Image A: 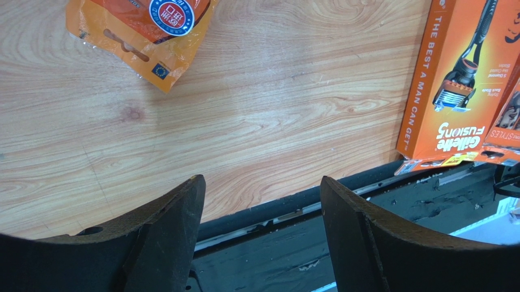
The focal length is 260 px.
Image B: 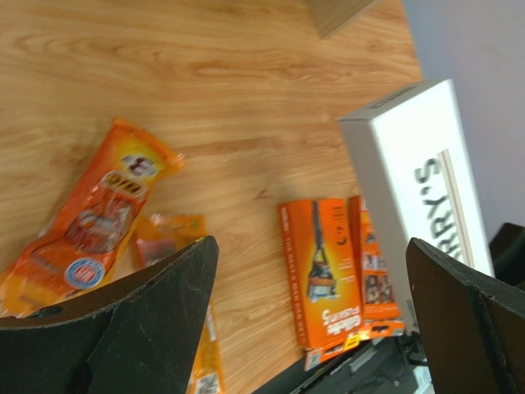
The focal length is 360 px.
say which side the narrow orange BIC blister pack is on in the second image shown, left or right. left
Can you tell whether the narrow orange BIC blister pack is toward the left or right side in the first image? left
